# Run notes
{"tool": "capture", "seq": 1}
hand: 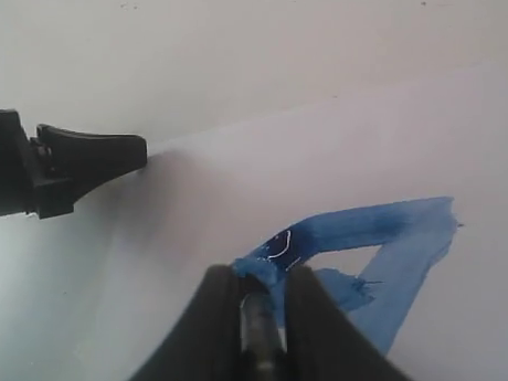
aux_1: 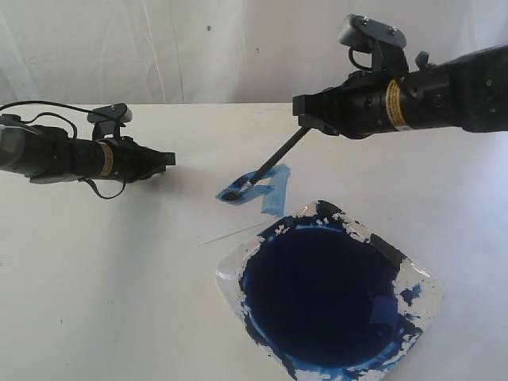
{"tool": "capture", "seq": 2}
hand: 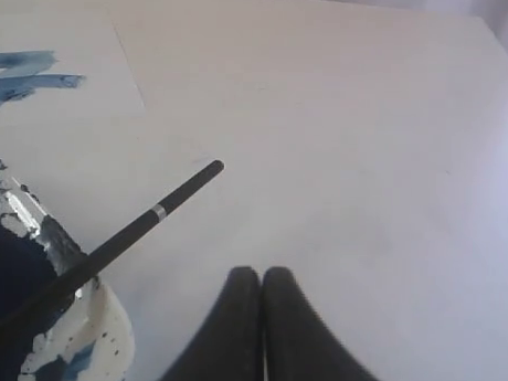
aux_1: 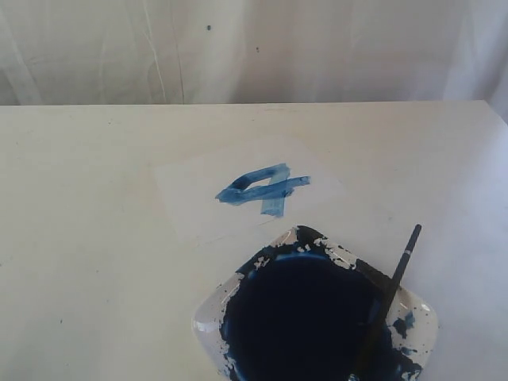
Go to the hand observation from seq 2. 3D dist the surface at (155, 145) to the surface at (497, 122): 31.4 cm
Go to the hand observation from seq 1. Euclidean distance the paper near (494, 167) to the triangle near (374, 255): 8.3 cm
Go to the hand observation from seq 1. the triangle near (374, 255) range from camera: 30.6 cm
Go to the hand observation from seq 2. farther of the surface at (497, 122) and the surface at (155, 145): the surface at (497, 122)
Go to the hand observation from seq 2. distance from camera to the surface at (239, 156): 42.4 cm
